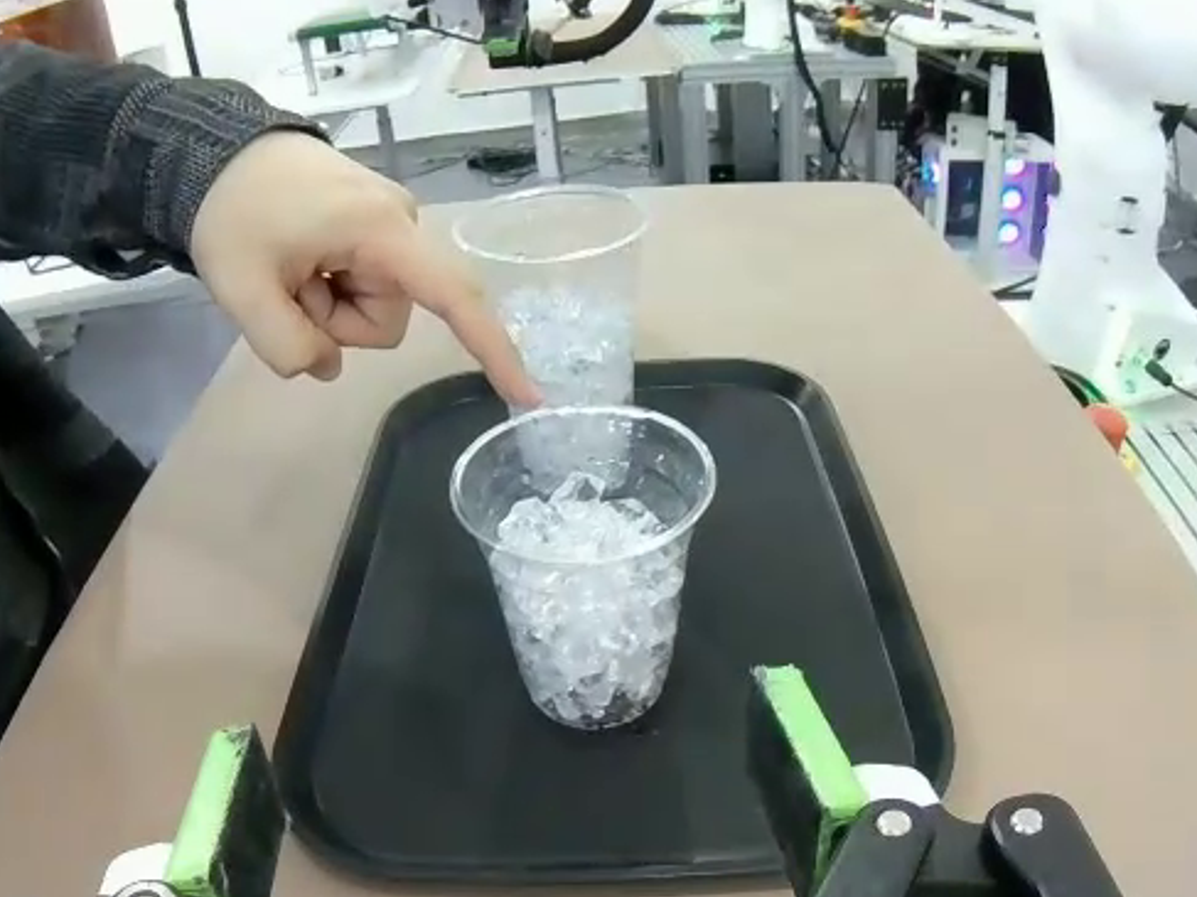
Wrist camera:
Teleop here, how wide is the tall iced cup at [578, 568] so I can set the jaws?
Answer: 0.075 m
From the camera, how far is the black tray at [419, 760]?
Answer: 0.343 m
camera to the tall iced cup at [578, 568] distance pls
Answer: 0.284 m
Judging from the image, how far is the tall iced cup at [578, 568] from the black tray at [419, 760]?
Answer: 0.120 m
